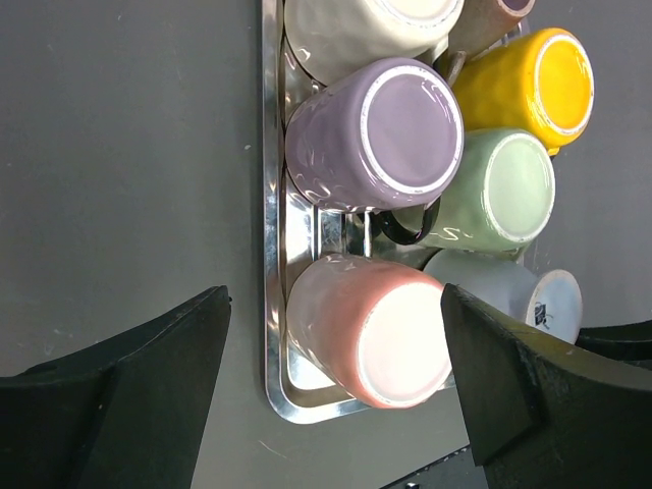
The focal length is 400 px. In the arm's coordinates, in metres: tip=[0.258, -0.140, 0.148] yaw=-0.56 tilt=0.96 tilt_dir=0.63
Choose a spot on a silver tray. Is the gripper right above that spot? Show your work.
Silver tray: at (302, 231)
Spot straight below the gripper: (242, 272)
Offset right in the picture ≈ 0.043 m
Offset up in the picture ≈ 0.028 m
Picture right, in the arm's axes = (cos(yaw), sin(yaw)) = (cos(-0.56), sin(-0.56)) = (0.847, -0.531)
Picture up, in the arm's axes = (-sin(yaw), cos(yaw)) = (0.531, 0.847)
Move = offset right * picture right + offset up * picture up = 0.043 * (0.847, -0.531) + 0.028 * (0.531, 0.847) = (0.051, 0.001) m
New position = tip + move = (0.258, -0.140) + (0.051, 0.001) = (0.309, -0.139) m
Length of the move = sqrt(0.051^2 + 0.001^2) = 0.051 m
Lined up (within 0.02 m)? 0.051 >= 0.02, so no
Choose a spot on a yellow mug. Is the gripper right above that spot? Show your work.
Yellow mug: at (531, 86)
Spot straight below the gripper: (242, 272)
Offset right in the picture ≈ 0.170 m
Offset up in the picture ≈ 0.124 m
Picture right, in the arm's axes = (cos(yaw), sin(yaw)) = (cos(-0.56), sin(-0.56)) = (0.847, -0.531)
Picture up, in the arm's axes = (-sin(yaw), cos(yaw)) = (0.531, 0.847)
Move = offset right * picture right + offset up * picture up = 0.170 * (0.847, -0.531) + 0.124 * (0.531, 0.847) = (0.210, 0.015) m
New position = tip + move = (0.258, -0.140) + (0.210, 0.015) = (0.468, -0.125) m
Length of the move = sqrt(0.210^2 + 0.015^2) = 0.211 m
Lined up (within 0.02 m)? 0.211 >= 0.02, so no
